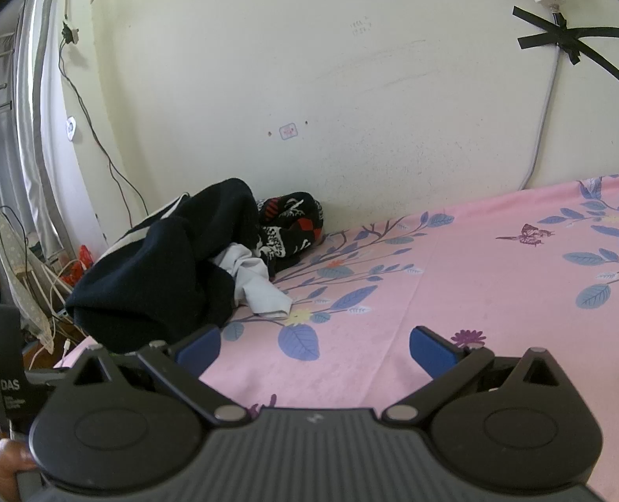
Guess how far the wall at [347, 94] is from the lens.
414 mm.
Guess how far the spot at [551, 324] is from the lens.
144 mm.
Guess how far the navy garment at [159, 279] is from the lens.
281 mm.
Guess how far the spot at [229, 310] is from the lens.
334 mm.
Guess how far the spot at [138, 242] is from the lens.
393 mm.
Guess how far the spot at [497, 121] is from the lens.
327 mm.
